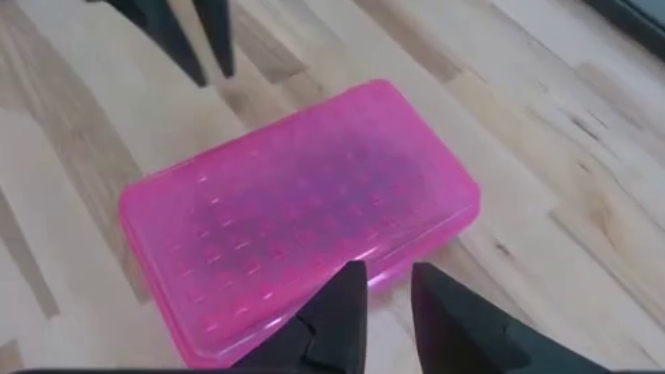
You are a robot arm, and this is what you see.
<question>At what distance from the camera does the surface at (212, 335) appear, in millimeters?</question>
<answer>about 233 millimeters</answer>
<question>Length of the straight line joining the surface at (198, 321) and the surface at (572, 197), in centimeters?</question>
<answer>about 30.7 centimeters</answer>
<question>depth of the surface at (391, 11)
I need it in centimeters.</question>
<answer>about 46.1 centimeters</answer>
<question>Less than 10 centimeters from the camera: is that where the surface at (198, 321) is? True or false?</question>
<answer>false</answer>
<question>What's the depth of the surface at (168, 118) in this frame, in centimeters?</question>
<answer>about 37.8 centimeters</answer>
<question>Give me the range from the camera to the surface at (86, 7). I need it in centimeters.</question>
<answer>about 43.7 centimeters</answer>
